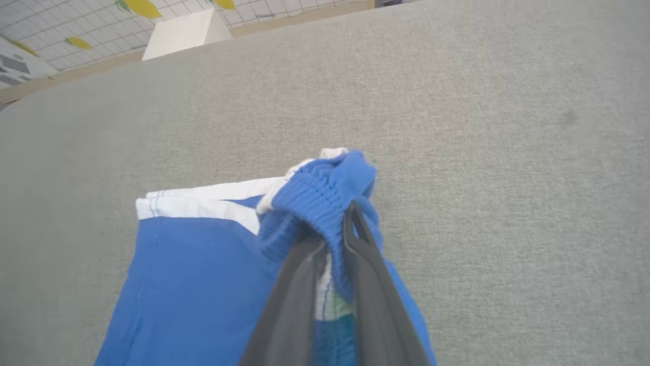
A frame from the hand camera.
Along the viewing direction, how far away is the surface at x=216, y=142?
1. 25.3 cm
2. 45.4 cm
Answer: 1
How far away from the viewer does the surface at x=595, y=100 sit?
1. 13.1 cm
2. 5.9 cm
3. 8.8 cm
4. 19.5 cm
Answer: 4
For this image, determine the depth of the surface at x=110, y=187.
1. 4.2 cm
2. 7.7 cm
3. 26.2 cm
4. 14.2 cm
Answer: 3
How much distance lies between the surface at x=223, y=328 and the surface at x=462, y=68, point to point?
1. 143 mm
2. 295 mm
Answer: 2
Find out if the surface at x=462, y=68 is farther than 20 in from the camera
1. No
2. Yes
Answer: 1
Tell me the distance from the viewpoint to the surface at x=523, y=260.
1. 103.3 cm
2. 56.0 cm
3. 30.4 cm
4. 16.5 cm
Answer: 4
